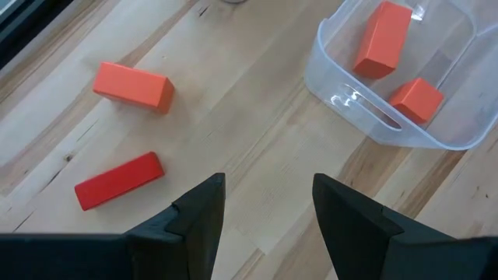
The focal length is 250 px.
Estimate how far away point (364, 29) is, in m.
0.26
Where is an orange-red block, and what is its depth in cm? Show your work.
Position in the image: (417, 97)
Opposite edges: (400, 87), (434, 112)
Apparent span = √((434 - 400)² + (112 - 87)²) = 42 px
True span ≈ 3.7 cm
Depth = focal length × true span / apparent span = 250 × 3.7 / 42 = 22.0 cm
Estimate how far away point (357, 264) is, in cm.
7.3
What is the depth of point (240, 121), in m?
0.25
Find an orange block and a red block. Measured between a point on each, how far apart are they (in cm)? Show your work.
Orange block: at (128, 85), depth ≈ 22.3 cm
Red block: at (111, 183), depth ≈ 22.7 cm
Difference across the image ≈ 9.0 cm
Depth difference = 22.7 - 22.3 = 0.4 cm
Total distance = √(difference across the image² + depth difference²) = √(9.0² + 0.4²) = 9.0 cm
